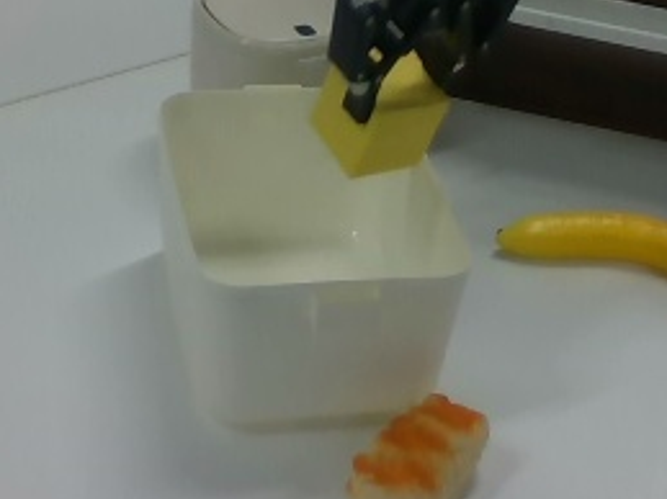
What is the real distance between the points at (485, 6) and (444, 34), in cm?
3.3
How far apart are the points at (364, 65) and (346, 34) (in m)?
0.026
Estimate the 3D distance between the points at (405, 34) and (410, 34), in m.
0.003
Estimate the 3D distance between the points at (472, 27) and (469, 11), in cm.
2.1
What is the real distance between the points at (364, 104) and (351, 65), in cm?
5.0
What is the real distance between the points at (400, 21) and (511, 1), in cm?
9.0
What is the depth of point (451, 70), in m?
1.042
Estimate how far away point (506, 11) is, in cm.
102.6
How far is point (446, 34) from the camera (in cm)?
104.0
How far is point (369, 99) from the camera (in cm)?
101.1
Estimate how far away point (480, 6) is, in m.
1.042
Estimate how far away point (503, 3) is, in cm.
101.9
